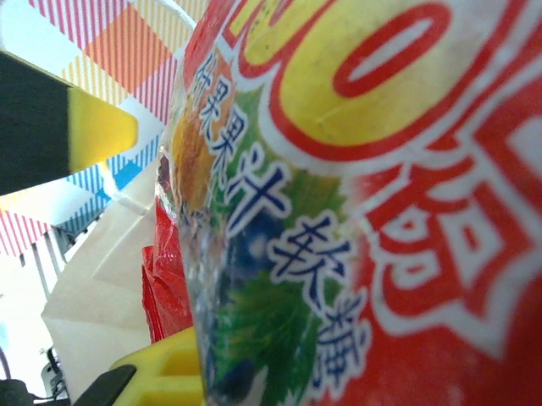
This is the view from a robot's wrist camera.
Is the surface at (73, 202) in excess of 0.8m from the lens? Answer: No.
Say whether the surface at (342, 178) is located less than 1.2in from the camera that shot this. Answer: No.
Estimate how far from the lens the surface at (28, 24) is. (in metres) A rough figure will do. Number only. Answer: 0.38
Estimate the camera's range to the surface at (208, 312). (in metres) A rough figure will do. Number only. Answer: 0.06
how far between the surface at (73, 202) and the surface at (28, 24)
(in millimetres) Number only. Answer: 283
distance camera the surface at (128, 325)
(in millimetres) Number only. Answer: 161
